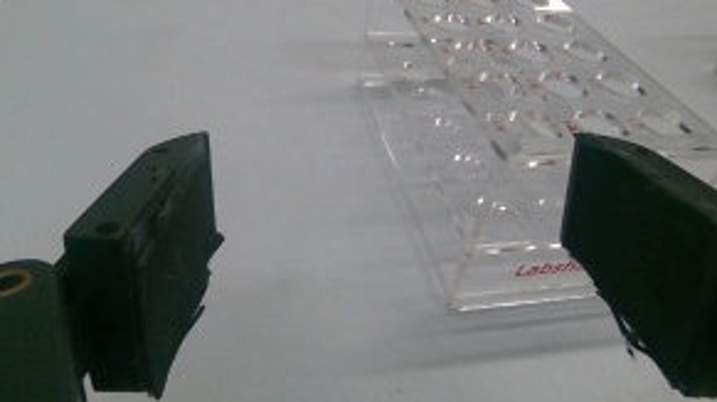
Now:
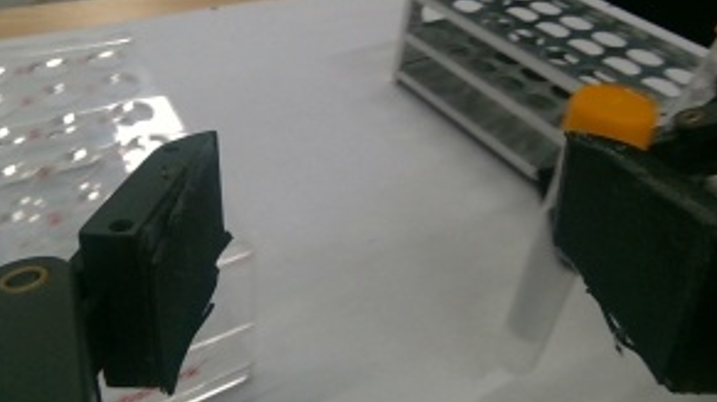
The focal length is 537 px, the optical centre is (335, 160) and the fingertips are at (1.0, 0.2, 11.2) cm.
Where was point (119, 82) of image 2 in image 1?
[526, 0]
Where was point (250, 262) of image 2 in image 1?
out of view
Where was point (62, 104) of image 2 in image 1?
[490, 6]
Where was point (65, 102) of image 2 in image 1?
[490, 5]
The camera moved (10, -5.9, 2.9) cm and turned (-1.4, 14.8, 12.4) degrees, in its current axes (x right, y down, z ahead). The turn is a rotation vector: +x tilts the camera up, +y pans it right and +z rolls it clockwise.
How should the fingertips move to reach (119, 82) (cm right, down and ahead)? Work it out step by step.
Match in image 1: (526, 0)
Lens distortion: small
With the camera's turn undone = (526, 0) rotated by (1.4, -14.8, -12.4) degrees = (344, -28)
Shift in x = 344 − 119 = 225 px
Pixels from centre = 344 − 335 = 9 px
Depth = (focal length × move right − pixels from centre × move ahead) ÷ shift = (537 × 10 − 9 × 2.9) ÷ 225 = (5370 − 26.1) ÷ 225 = 5343.9 ÷ 225 = 23.8 cm
Right of the camera = (x − centre x) × depth ÷ focal length = (119 − 335) × 23.8 ÷ 537 = -9.6 cm
Down from the camera = (y − centre y) × depth ÷ focal length = (82 − 160) × 23.8 ÷ 537 = -3.5 cm
Offset = (right, down, depth) − fingertips = (-9.6, -3.5, 23.8) − (1.0, 0.2, 11.2) = (-10.6, -3.7, 12.6) cm
Between the fingers? no
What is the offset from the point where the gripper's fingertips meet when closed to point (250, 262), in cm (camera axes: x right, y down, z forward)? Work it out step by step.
Match in image 1: out of view, so can't triangulate
Depth by eye ≈ 16.4 cm
Right of the camera = (x − centre x) × depth ÷ focal length = (250 − 335) × 16.4 ÷ 537 = -2.6 cm
Down from the camera = (y − centre y) × depth ÷ focal length = (262 − 160) × 16.4 ÷ 537 = 3.1 cm
Offset = (right, down, depth) − fingertips = (-2.6, 3.1, 16.4) − (1.0, 0.2, 11.2) = (-3.6, 2.9, 5.2) cm
Between the fingers? no
